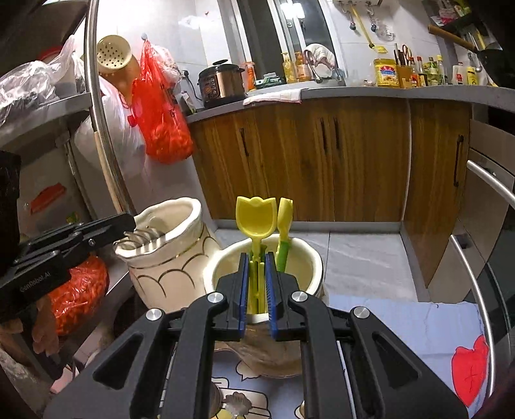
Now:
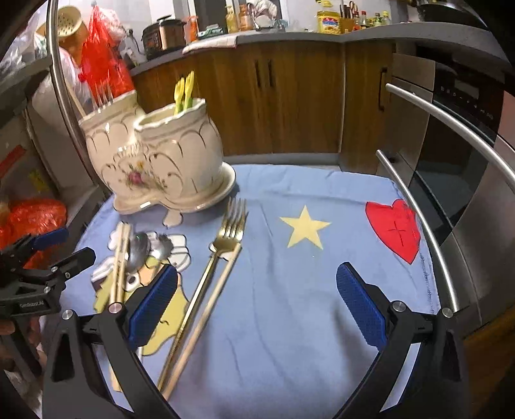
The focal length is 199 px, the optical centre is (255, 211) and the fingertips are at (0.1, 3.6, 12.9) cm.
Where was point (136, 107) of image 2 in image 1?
[204, 239]
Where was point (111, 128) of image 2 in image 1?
[170, 277]
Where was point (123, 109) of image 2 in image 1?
[188, 246]
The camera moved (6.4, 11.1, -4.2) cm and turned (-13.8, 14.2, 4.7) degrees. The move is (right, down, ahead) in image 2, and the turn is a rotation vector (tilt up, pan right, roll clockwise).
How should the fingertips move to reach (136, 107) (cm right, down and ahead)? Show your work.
In image 1: (204, 239)
Lens distortion: too large to triangulate
Depth ≈ 17.4 cm
Right of the camera ≈ -13.5 cm
Down from the camera ≈ -11.8 cm
From the fingertips = (right, down, depth) - fingertips = (-13.5, -11.8, 17.4) - (0.1, 3.6, 12.9) = (-13.6, -15.4, 4.5) cm
If I closed now, would that point be between the fingertips? no
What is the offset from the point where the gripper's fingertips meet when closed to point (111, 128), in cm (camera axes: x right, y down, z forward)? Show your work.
In image 1: (170, 277)
Lens distortion: too large to triangulate
Depth ≈ 15.3 cm
Right of the camera ≈ -15.0 cm
Down from the camera ≈ -8.7 cm
From the fingertips = (right, down, depth) - fingertips = (-15.0, -8.7, 15.3) - (0.1, 3.6, 12.9) = (-15.1, -12.3, 2.4) cm
If I closed now, would that point be between the fingertips? no
